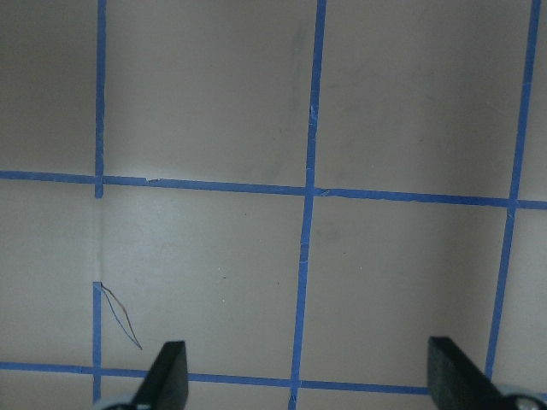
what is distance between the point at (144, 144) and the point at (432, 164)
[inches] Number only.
13.1
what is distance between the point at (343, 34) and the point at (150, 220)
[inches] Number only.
12.1
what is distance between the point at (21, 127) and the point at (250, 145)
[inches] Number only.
10.4
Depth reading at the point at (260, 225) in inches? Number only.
18.5
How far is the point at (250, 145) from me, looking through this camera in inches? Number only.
18.0
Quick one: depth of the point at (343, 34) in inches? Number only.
17.3
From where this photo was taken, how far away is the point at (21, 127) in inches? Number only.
17.9
